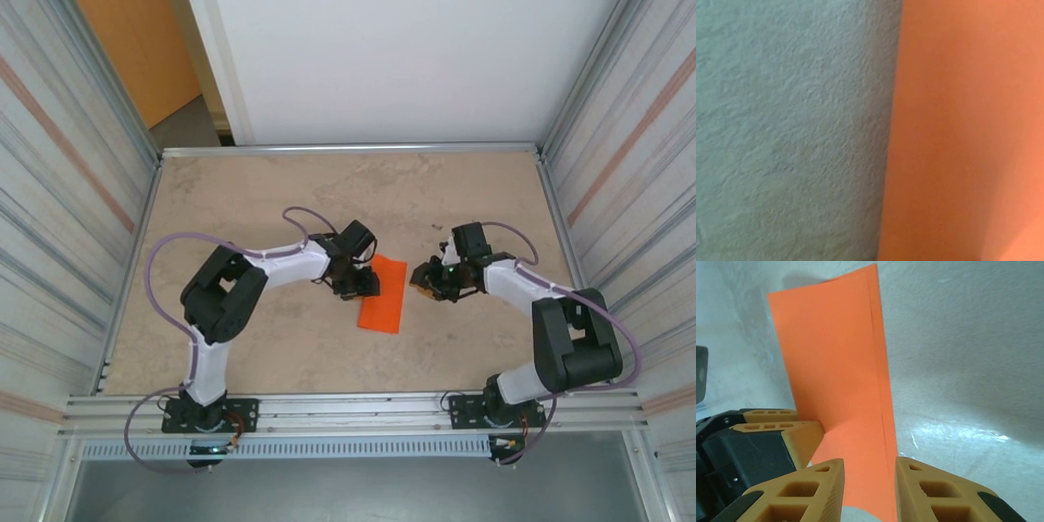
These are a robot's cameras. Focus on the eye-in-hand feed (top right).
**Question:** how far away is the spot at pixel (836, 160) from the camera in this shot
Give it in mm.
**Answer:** around 78mm

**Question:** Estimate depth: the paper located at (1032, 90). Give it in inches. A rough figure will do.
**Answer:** around 3in

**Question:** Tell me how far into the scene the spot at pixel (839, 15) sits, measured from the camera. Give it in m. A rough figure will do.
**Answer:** around 0.07m

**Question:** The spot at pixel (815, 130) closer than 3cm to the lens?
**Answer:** no

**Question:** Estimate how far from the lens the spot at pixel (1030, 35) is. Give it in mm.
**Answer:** around 79mm

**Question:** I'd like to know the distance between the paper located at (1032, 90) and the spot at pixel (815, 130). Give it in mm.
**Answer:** around 50mm

